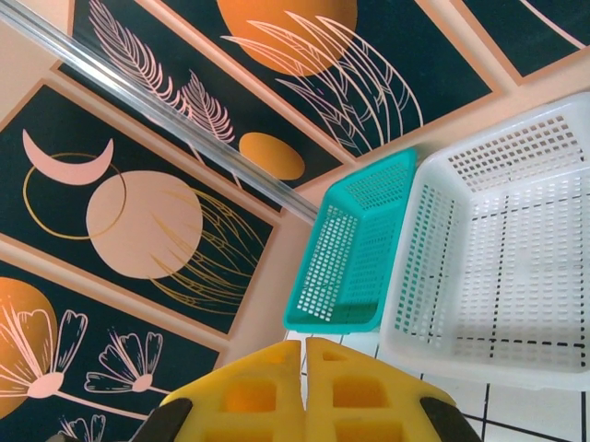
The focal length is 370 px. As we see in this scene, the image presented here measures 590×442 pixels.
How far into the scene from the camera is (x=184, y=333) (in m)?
0.824

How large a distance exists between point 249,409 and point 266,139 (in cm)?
81.8

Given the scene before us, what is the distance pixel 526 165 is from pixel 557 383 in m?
0.337

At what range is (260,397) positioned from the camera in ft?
0.237

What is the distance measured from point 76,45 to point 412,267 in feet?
2.692

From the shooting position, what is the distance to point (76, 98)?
78.6 centimetres

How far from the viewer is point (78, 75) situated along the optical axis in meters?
0.797

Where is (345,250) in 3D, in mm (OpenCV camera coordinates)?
(112, 56, 812)

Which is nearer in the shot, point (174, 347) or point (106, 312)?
point (106, 312)

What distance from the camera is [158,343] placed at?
31.10 inches

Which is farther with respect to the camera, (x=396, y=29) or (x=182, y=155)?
(x=182, y=155)

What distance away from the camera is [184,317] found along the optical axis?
0.831 meters

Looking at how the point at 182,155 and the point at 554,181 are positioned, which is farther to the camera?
the point at 182,155

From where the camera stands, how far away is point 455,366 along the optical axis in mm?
388

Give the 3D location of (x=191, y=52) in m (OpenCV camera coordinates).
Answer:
(-0.199, -0.330, 0.694)

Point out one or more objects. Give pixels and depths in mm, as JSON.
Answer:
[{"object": "teal basket", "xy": [355, 249], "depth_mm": 814}, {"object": "white basket", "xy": [498, 258], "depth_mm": 525}]

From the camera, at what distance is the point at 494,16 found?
1.508 feet

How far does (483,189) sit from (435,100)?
16.6cm
